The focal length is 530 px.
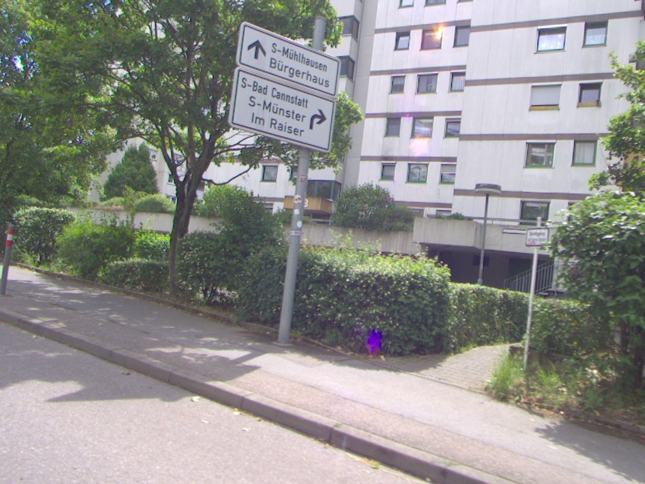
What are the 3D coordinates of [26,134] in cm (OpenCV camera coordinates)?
(-787, -276, 1526)

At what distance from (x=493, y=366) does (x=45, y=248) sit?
12.2m

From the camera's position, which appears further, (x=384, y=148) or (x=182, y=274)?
(x=384, y=148)

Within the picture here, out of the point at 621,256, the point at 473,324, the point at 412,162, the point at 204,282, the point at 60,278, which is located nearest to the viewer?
the point at 621,256

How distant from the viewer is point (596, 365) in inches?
220

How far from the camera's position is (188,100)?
365 inches

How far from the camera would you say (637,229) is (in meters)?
4.87

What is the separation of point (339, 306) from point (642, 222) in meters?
4.10

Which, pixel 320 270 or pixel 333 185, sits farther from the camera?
pixel 333 185

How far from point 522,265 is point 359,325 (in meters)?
19.5

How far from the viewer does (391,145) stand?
112ft

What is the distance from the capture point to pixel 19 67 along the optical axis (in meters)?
16.2

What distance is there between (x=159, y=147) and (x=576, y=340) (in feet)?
35.4

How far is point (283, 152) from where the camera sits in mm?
9657

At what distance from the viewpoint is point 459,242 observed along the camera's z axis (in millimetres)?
21425

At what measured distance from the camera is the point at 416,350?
7.56 meters

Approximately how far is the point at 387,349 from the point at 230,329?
239 centimetres

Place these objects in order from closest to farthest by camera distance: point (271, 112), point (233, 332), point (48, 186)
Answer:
1. point (271, 112)
2. point (233, 332)
3. point (48, 186)

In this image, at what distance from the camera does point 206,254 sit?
9456mm

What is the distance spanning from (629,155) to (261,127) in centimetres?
685

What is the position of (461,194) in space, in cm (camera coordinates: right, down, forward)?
(713, -232, 2670)

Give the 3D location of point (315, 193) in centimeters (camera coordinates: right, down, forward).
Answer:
(-39, -314, 3681)
